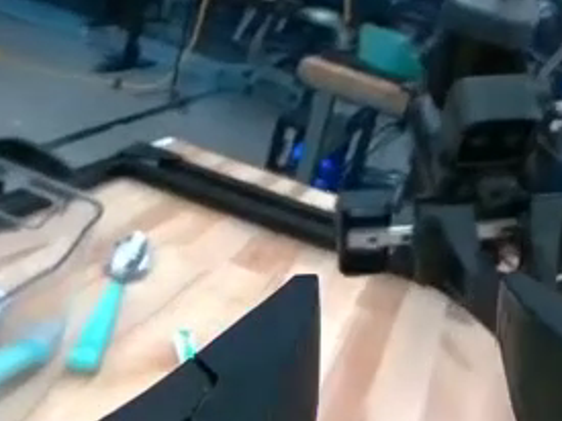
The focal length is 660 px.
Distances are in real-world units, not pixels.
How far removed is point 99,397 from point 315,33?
4371 millimetres

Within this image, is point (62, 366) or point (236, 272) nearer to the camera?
point (62, 366)

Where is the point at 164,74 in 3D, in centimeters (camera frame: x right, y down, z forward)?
(-81.7, -97.5, 481.7)

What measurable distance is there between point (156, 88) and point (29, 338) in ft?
13.643

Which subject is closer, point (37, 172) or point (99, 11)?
point (37, 172)

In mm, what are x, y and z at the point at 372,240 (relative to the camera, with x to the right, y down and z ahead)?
(55, 17, 390)

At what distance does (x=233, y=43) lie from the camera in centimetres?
508.4

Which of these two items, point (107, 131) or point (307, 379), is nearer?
point (307, 379)

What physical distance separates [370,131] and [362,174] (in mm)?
205

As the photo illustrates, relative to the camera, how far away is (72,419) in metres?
0.418

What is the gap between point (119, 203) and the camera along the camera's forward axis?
72.6 cm

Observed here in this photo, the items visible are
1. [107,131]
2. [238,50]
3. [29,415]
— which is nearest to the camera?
[29,415]

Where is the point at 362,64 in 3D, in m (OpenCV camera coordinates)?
(0.283, -0.500, 2.234)

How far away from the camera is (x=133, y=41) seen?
16.084 feet

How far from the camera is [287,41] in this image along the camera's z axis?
492.1cm

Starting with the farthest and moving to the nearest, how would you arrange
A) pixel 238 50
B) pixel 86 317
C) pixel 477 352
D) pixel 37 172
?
pixel 238 50
pixel 37 172
pixel 477 352
pixel 86 317

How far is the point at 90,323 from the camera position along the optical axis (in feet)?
1.630

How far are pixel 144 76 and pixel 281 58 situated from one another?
103.7 centimetres

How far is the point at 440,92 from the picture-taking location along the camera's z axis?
0.428 metres

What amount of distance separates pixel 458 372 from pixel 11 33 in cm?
495.6

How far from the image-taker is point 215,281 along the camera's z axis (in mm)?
620

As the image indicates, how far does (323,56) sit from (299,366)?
2.178 m

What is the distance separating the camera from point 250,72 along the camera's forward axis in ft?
16.771
